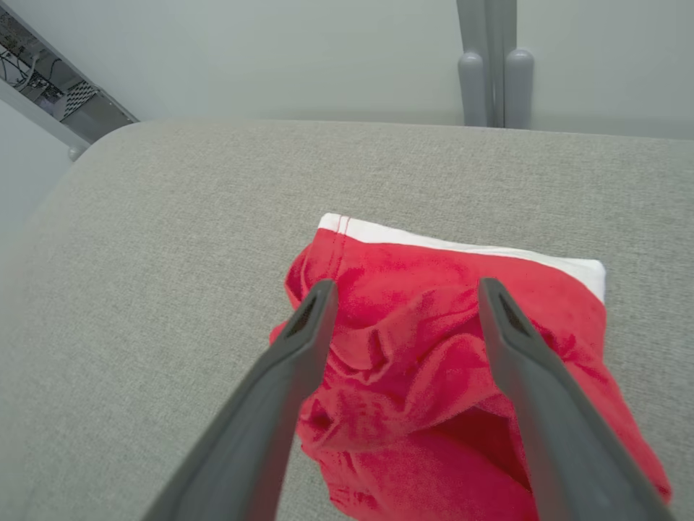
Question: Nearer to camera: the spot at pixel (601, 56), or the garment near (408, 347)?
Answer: Going with the garment near (408, 347).

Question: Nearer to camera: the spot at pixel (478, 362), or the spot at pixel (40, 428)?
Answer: Going with the spot at pixel (478, 362).

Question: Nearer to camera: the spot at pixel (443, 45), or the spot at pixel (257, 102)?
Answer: Going with the spot at pixel (443, 45).

